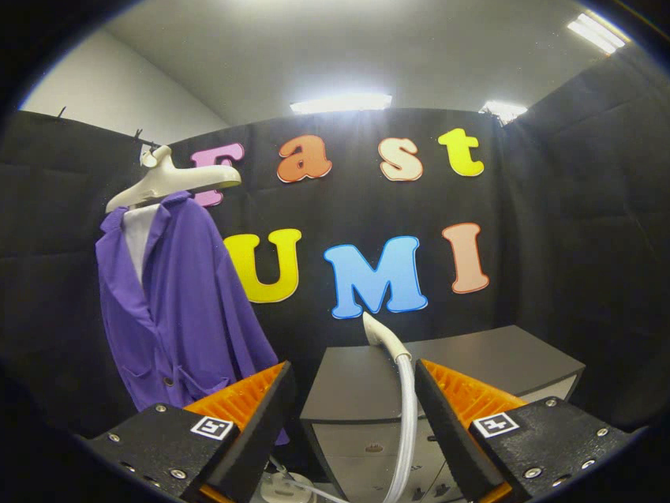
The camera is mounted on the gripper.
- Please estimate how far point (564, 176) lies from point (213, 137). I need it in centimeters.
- 147.9 cm
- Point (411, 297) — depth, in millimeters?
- 888 mm
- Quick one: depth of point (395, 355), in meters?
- 0.427 m
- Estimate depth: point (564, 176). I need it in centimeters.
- 62.9 cm
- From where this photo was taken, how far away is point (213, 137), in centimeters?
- 98.9 cm
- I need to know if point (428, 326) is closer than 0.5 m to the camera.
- No
